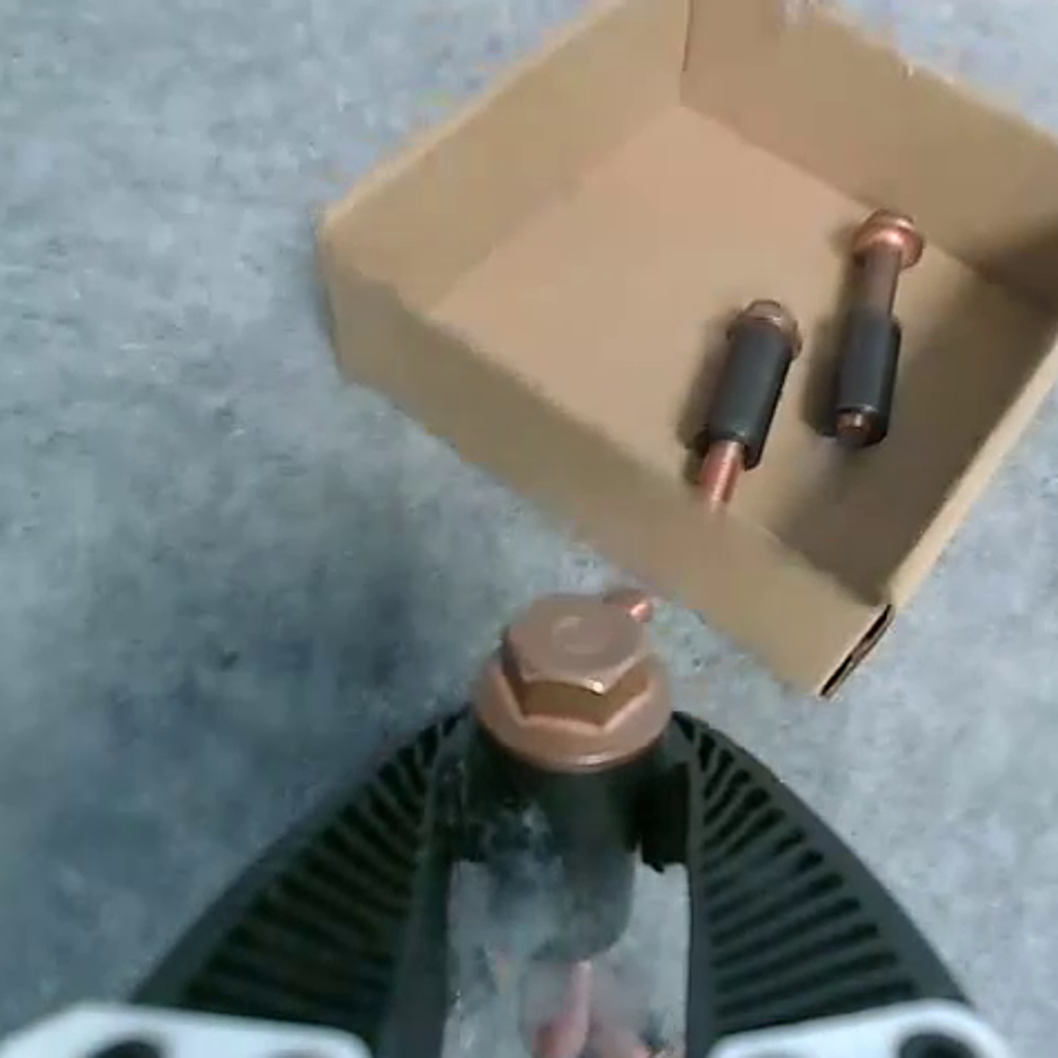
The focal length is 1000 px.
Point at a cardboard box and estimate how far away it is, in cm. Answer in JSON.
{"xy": [536, 276], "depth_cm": 28.4}
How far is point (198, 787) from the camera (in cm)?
20.7
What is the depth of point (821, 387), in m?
0.275
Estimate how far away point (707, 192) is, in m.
0.309
